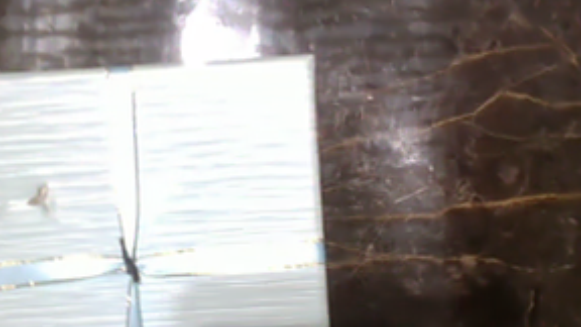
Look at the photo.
Judging by eye, point (370, 221) is 41.8 centimeters from the camera.
In camera coordinates, point (126, 243) has a depth of 39.4 centimeters.
Looking through the camera, point (154, 184) is about 39.5 centimeters away.
In the real scene, point (154, 184) and point (283, 323) are separated by 8.4 centimeters, point to point.
From the viewpoint of this photo, point (39, 91) is 39.6 centimeters away.
